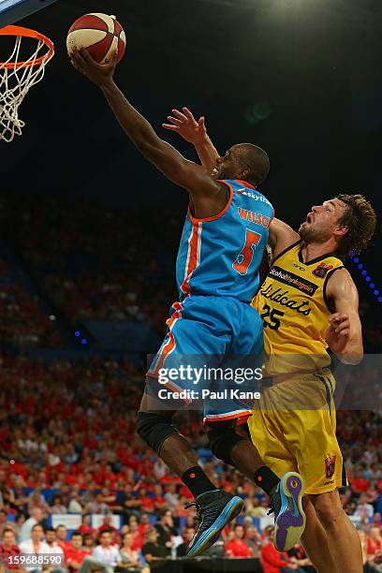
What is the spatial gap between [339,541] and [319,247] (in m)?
1.83

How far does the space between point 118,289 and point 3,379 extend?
618 cm

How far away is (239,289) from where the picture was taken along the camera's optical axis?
520cm

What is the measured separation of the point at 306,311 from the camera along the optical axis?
5676mm

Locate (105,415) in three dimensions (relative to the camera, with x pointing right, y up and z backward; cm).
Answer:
(-179, -269, -1892)

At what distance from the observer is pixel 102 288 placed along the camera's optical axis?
79.5ft

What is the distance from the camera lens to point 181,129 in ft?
19.4

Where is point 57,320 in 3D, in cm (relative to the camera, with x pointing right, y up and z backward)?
(-338, -87, -2295)

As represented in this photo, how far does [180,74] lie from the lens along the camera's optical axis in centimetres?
1969

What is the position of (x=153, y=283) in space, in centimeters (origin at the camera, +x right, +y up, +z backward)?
(-105, 9, -2519)

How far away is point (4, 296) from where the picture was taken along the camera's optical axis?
22.3 metres

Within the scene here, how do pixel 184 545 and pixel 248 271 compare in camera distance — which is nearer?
pixel 248 271

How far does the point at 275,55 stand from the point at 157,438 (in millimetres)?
14819

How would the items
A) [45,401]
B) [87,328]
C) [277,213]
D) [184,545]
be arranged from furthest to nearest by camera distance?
[87,328] → [45,401] → [277,213] → [184,545]

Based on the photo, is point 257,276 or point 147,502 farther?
point 147,502

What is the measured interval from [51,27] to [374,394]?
10.1 meters

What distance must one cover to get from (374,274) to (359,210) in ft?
33.8

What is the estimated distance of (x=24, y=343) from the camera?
2108 cm

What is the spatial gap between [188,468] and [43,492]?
9520 mm

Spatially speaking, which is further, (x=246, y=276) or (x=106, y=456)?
(x=106, y=456)

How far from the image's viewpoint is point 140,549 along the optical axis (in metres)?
12.1

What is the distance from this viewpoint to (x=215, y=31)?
1830cm

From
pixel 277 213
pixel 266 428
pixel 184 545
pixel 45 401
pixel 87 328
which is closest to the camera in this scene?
pixel 266 428
